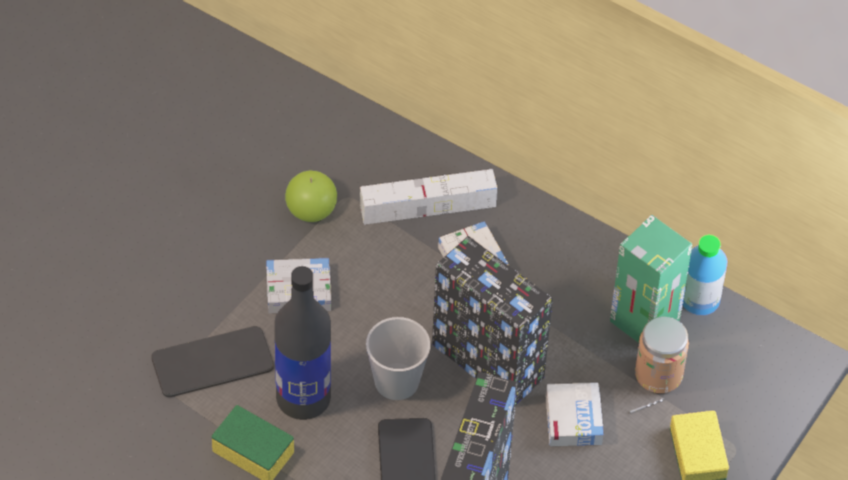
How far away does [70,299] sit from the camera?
4.548 metres

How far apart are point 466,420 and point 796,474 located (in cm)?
123.8

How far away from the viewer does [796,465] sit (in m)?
5.194

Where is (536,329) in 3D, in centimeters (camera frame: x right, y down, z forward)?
(15.2, 12.1, 434.9)

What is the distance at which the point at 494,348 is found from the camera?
14.402 feet

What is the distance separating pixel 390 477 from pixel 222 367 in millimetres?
292

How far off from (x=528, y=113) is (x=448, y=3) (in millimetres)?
221

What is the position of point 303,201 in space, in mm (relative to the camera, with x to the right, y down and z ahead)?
(-172, -55, 4583)

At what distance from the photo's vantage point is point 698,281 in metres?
4.494

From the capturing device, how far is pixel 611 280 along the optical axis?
4.590m

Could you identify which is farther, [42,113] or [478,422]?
[42,113]

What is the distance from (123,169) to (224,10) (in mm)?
580

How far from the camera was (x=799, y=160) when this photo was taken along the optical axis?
15.087 ft

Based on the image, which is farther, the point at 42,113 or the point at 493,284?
the point at 42,113

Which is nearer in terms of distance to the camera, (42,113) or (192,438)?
(192,438)

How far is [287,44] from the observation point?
5.147m

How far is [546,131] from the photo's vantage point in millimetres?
4909
